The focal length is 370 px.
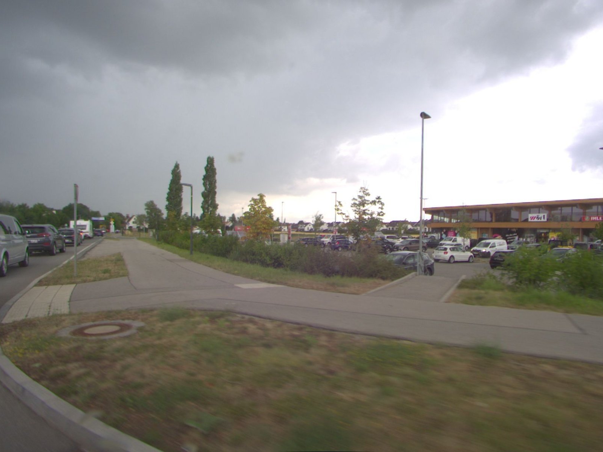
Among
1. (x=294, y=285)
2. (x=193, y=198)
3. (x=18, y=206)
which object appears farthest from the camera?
(x=18, y=206)

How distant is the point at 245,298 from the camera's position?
7.80 m

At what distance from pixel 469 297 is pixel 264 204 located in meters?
21.6

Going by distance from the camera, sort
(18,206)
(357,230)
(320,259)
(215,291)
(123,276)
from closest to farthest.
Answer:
(215,291), (123,276), (320,259), (357,230), (18,206)

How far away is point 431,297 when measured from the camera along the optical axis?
27.6 ft

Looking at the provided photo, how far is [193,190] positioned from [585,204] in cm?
6719

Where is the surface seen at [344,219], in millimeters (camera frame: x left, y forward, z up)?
(-2027, 17147, 306)

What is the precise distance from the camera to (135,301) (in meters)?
7.60

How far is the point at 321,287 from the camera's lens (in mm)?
9782

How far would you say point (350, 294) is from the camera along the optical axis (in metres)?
8.77

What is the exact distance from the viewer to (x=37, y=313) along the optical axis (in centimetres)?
667

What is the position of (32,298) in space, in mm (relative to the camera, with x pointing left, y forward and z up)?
(5604, 8095, -1452)

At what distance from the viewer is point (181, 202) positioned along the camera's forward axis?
3184 inches

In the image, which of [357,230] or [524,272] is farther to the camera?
[357,230]

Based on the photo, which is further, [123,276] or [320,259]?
[320,259]

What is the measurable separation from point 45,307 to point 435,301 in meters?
7.73

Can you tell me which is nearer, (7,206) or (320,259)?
(320,259)

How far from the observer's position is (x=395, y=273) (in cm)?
1234

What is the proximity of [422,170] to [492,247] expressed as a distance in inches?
987

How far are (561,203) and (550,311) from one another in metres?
68.7

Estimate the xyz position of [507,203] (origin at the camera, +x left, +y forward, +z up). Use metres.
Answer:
(-40.92, 70.99, 4.20)

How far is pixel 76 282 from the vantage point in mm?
10302

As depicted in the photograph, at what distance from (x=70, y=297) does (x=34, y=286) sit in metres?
2.29
